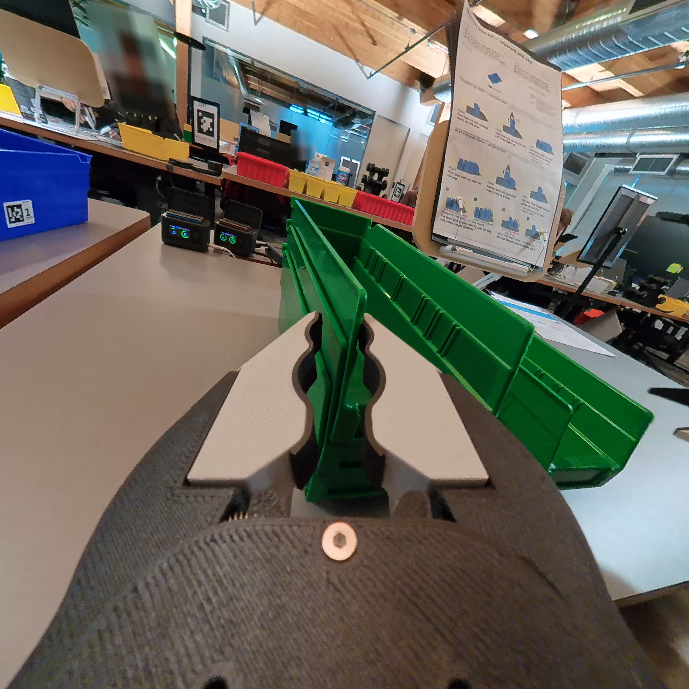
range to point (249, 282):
48.9 cm
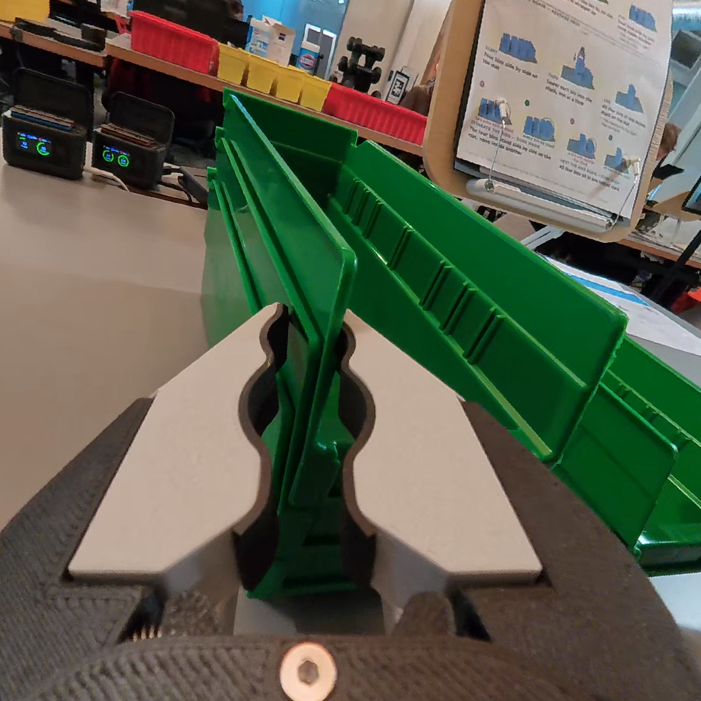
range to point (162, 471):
7.7 cm
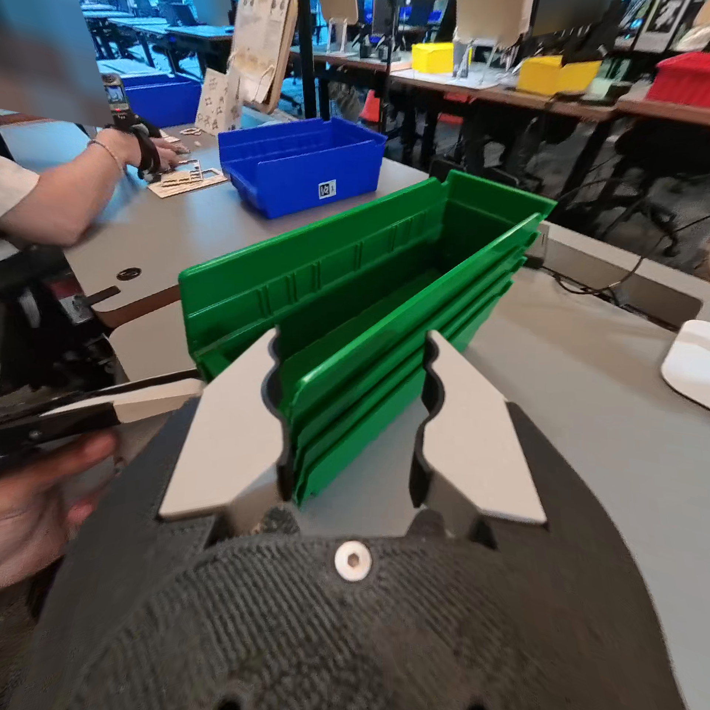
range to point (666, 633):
21.5 cm
